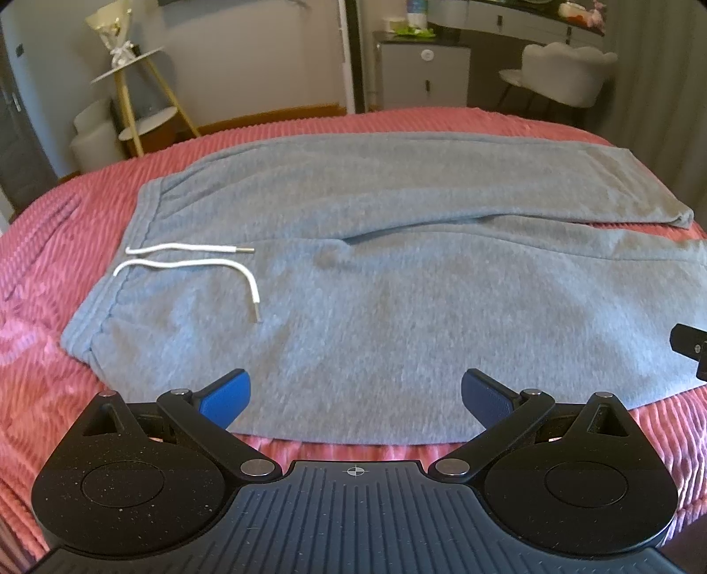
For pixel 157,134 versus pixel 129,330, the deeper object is pixel 157,134.
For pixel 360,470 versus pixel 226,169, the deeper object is pixel 226,169.
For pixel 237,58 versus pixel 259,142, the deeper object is pixel 237,58.
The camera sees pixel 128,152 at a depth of 154.4 cm.
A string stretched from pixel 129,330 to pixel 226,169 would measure 25.3 cm.
